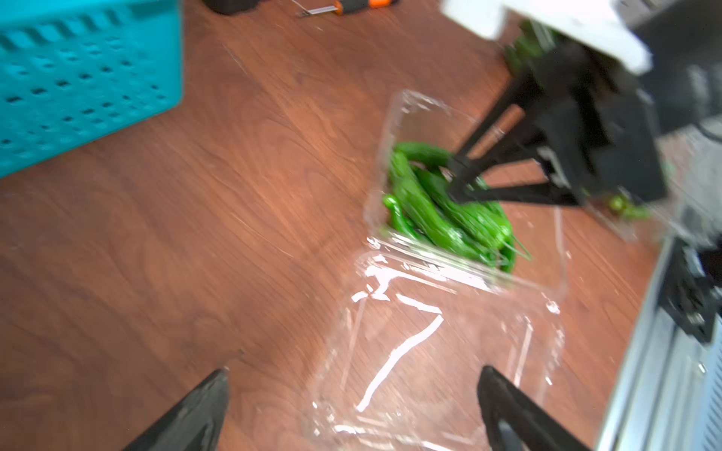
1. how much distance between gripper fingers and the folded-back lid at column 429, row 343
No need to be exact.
14cm
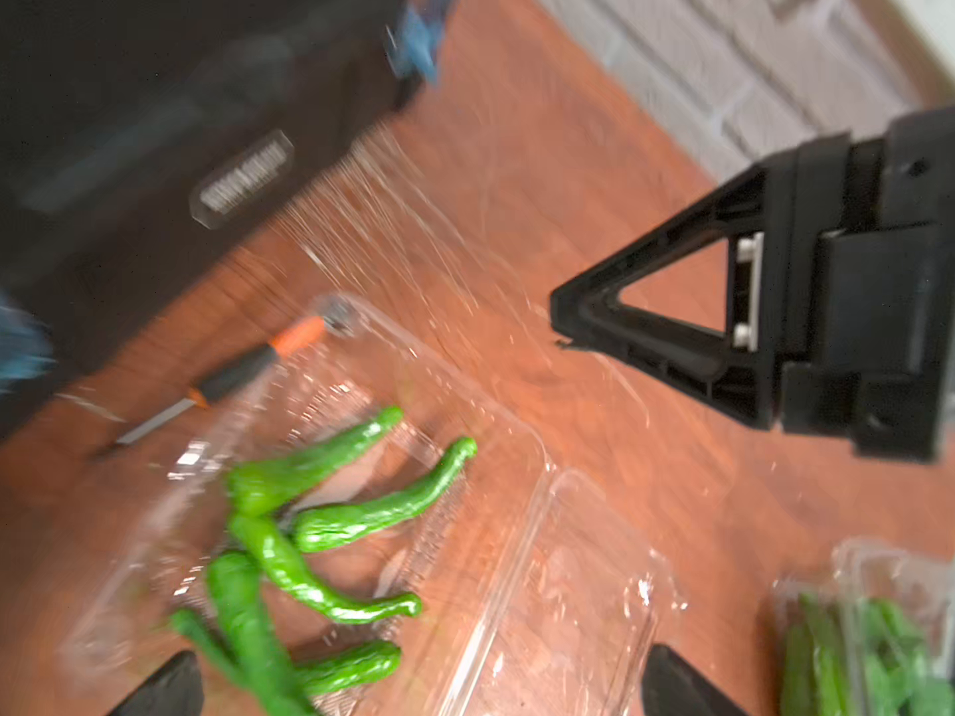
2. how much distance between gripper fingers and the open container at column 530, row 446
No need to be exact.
20cm
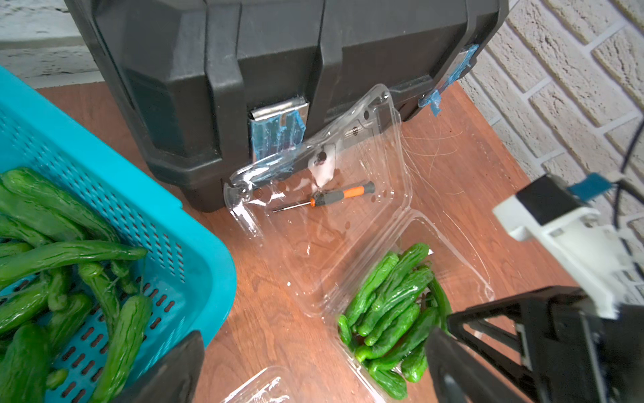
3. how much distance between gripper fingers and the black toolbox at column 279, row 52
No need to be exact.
13cm
